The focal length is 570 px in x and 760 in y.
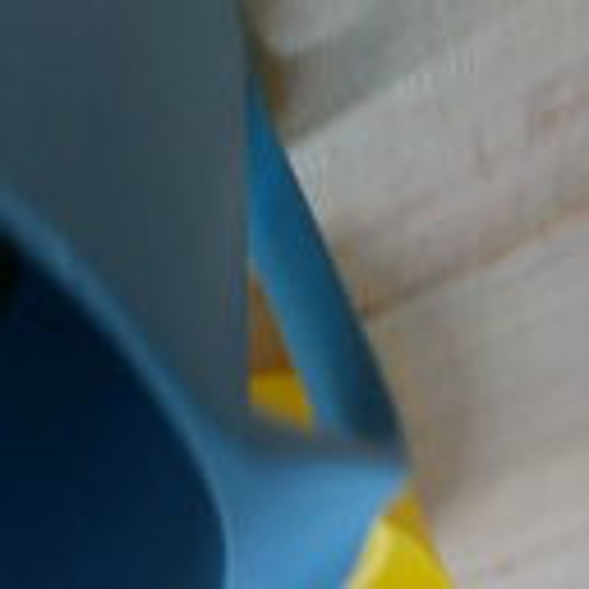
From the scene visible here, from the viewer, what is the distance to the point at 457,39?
136 mm

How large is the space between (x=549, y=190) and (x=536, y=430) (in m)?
0.068

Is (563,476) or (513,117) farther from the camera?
(563,476)

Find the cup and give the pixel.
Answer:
(140, 255)

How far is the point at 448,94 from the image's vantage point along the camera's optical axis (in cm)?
14.1

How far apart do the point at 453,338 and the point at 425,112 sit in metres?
0.056

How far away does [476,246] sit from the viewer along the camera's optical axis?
0.526 ft

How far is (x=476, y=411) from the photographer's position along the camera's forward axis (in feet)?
0.614

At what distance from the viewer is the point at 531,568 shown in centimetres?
22.4

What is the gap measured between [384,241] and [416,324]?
0.081ft

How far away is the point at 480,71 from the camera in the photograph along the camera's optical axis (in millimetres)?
139

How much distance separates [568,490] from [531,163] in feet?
0.337

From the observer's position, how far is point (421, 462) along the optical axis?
195 millimetres

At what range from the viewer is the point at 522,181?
0.153 metres

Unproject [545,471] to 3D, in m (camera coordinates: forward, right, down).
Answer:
(0.201, 0.088, 0.047)

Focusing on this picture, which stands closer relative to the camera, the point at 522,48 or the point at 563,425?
the point at 522,48

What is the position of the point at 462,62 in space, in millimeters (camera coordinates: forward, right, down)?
(138, 40, -42)
